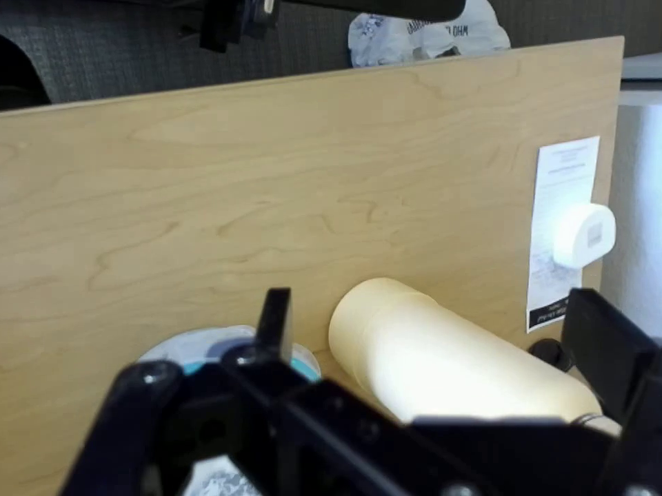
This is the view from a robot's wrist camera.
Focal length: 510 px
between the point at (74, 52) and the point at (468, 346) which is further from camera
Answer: The point at (74, 52) sits farther back.
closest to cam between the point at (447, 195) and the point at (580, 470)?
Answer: That's the point at (580, 470).
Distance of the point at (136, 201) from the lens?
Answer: 337 mm or so.
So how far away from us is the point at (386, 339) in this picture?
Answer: Looks like 381 mm.
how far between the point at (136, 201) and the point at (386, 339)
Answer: About 204 mm.
